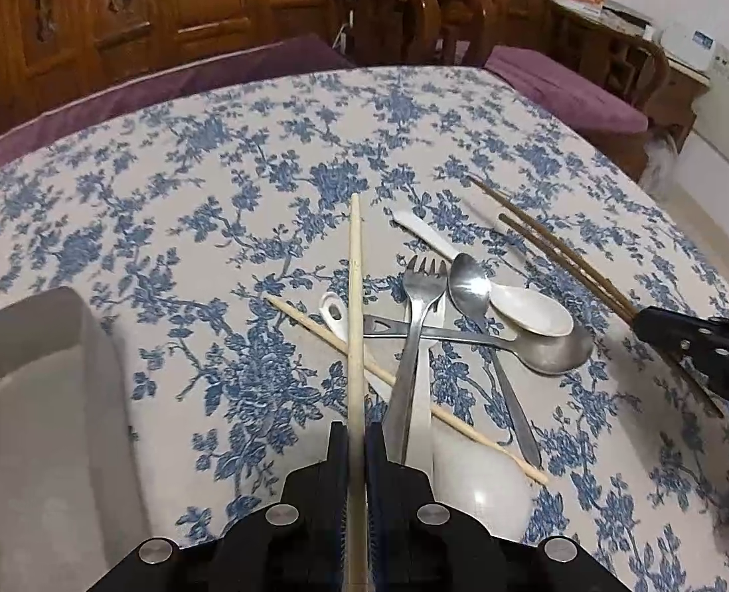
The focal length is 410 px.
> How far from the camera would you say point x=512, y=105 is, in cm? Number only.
51.0
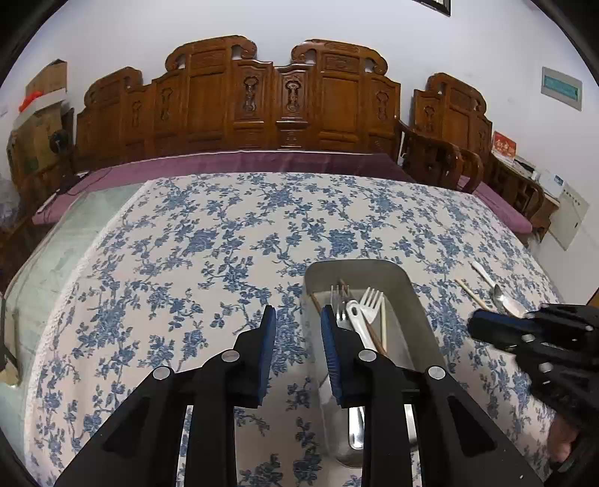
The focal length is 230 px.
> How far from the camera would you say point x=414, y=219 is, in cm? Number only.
44.6
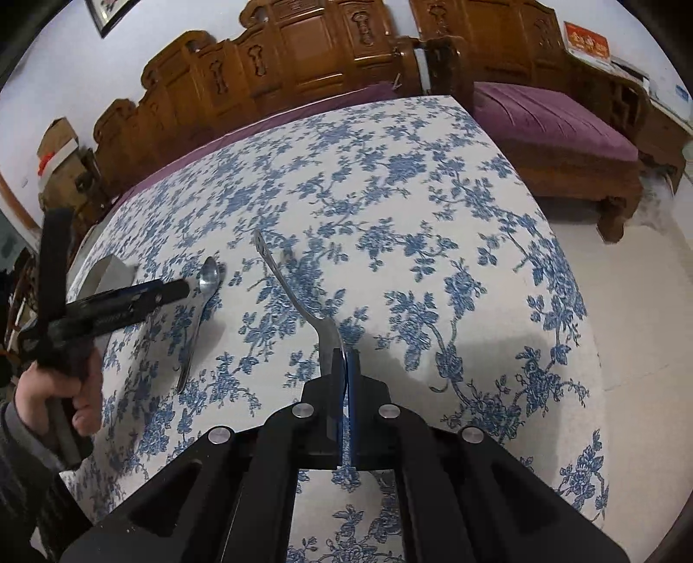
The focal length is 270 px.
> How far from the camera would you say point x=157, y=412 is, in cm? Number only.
19.1
